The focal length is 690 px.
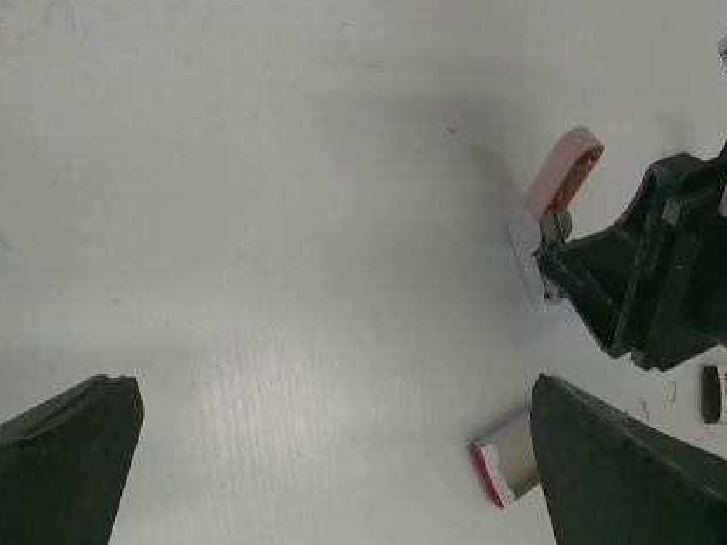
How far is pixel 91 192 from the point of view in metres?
0.315

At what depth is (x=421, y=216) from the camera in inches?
15.34

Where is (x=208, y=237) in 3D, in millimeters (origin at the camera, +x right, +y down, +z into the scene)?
(-77, -17, 336)

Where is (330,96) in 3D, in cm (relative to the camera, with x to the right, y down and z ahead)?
(-1.8, -9.5, 37.5)

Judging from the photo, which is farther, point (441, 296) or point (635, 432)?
point (441, 296)

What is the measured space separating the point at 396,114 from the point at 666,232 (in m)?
0.166

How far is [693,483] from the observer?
0.281 feet

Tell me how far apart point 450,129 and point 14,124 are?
0.764 ft

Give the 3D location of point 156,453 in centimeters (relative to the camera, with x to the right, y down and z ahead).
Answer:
(-9.7, 8.5, 31.1)

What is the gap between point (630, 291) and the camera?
0.316m

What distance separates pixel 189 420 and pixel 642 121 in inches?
14.06

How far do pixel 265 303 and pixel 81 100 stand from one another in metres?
0.131

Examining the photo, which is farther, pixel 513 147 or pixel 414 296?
pixel 513 147

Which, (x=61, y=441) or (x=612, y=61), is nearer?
(x=61, y=441)

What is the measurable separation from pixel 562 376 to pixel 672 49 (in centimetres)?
25.2

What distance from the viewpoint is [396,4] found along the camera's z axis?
0.402 meters

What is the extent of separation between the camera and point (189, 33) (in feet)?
1.135

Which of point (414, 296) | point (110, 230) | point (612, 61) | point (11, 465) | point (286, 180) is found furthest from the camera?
point (612, 61)

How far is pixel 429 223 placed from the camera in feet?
1.286

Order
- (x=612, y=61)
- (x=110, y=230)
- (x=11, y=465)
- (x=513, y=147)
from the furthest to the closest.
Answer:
(x=612, y=61) → (x=513, y=147) → (x=110, y=230) → (x=11, y=465)

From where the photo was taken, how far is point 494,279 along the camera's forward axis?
1.332 feet

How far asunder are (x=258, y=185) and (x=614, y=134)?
9.82 inches

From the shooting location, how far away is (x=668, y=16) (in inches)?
19.67
